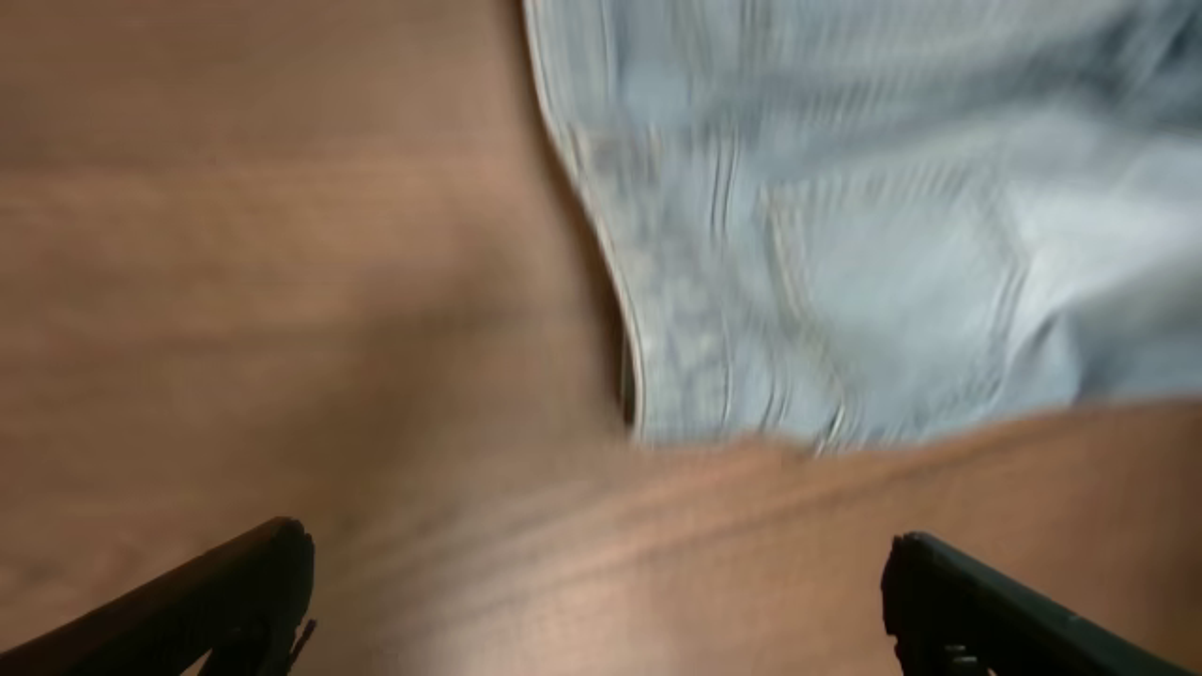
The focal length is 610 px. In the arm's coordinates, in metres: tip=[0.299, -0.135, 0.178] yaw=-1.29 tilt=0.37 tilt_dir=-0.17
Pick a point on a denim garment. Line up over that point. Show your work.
Denim garment: at (887, 177)
Spot straight below the gripper: (533, 360)
Offset right in the image ≈ 0.170 m
Offset up in the image ≈ 0.088 m
Image right, in the arm's axes = (cos(yaw), sin(yaw)) = (cos(-1.29), sin(-1.29)) = (0.277, -0.961)
Image up, in the arm's axes = (-sin(yaw), cos(yaw)) = (0.961, 0.277)
Move = offset right * image right + offset up * image up = 0.170 * (0.277, -0.961) + 0.088 * (0.961, 0.277) = (0.132, -0.139) m
New position = tip + move = (0.299, -0.135) + (0.132, -0.139) = (0.431, -0.274) m
Distance to move = sqrt(0.132^2 + (-0.139)^2) = 0.192 m
Lined up to begin with (within 0.02 m)? 0.192 >= 0.02, so no
